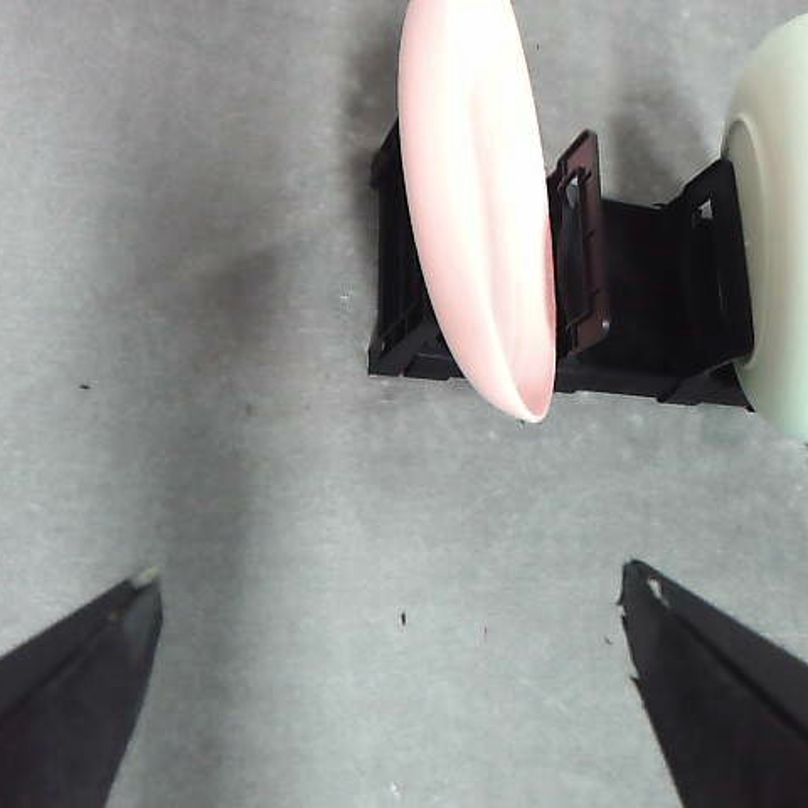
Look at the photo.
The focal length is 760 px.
From the wrist camera view, is the pink plate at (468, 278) on the gripper's left side? Write 1 for yes and 0 for no. Answer: 0
would 15 inches of forward travel leave the gripper short of the pink plate
Write 1 for yes and 0 for no. Answer: 0
